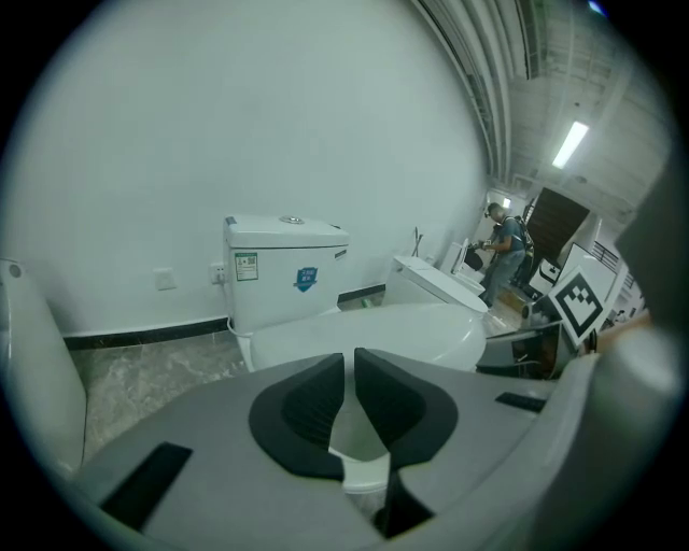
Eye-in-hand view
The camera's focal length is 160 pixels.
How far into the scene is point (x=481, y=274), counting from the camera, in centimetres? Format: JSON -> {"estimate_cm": 206.8}
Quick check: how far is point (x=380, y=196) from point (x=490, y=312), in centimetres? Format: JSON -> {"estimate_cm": 250.6}
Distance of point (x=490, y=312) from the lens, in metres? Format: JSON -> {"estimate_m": 2.004}
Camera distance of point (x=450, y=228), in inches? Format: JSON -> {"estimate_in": 88.7}
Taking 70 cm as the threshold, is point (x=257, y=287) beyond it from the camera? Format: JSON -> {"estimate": false}
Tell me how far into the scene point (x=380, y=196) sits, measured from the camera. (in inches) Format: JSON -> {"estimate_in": 40.8}
